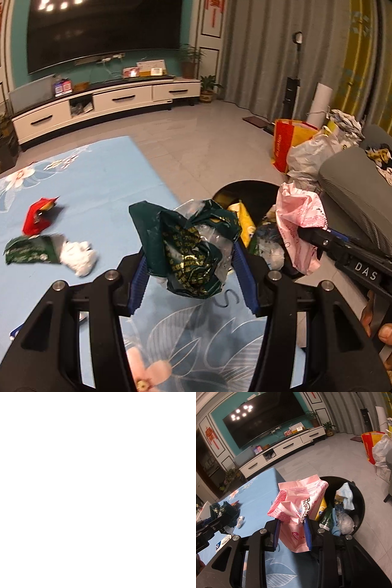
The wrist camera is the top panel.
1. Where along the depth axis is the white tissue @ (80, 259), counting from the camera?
Somewhere near 19.5 centimeters.
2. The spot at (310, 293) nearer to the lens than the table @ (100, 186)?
yes
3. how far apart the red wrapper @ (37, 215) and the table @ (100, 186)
Roughly 14.2 centimeters.
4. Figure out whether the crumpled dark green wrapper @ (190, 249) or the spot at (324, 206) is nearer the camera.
The crumpled dark green wrapper @ (190, 249) is closer to the camera.
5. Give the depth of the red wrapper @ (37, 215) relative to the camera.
Roughly 21.4 centimeters.
